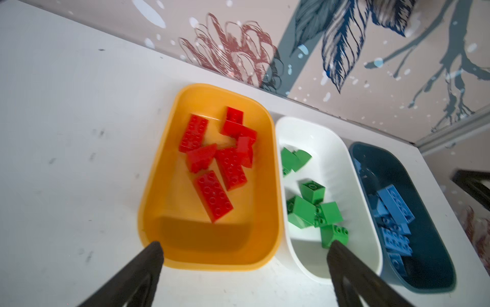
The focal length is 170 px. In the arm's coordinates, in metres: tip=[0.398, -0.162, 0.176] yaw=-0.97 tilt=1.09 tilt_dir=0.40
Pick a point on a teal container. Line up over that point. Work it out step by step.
Teal container: at (431, 274)
Spot straight below the gripper: (206, 260)
Offset right in the image ~ 0.405 m
Offset up in the image ~ -0.014 m
Image right, in the arm's axes = (cos(yaw), sin(yaw)) = (cos(-0.97), sin(-0.97)) = (0.565, -0.825)
Image up, in the arm's axes = (-sin(yaw), cos(yaw)) = (0.825, 0.565)
Move = offset right * image right + offset up * image up = 0.405 * (0.565, -0.825) + (-0.014) * (0.825, 0.565) = (0.217, -0.342) m
Target = tip + move = (0.398, -0.162) + (0.217, -0.342) = (0.615, -0.504) m
Distance to move = sqrt(0.217**2 + (-0.342)**2) = 0.405 m
Lined up before moving (within 0.02 m)? 0.405 >= 0.02, so no
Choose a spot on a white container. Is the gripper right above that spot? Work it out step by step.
White container: at (329, 167)
Spot straight below the gripper: (206, 260)
Offset right in the image ~ 0.250 m
Offset up in the image ~ 0.162 m
Image right, in the arm's axes = (cos(yaw), sin(yaw)) = (cos(-0.97), sin(-0.97)) = (0.565, -0.825)
Image up, in the arm's axes = (-sin(yaw), cos(yaw)) = (0.825, 0.565)
Move = offset right * image right + offset up * image up = 0.250 * (0.565, -0.825) + 0.162 * (0.825, 0.565) = (0.275, -0.115) m
Target = tip + move = (0.398, -0.162) + (0.275, -0.115) = (0.673, -0.277) m
Distance to move = sqrt(0.275**2 + (-0.115)**2) = 0.298 m
Lined up (within 0.02 m)? 0.298 >= 0.02, so no
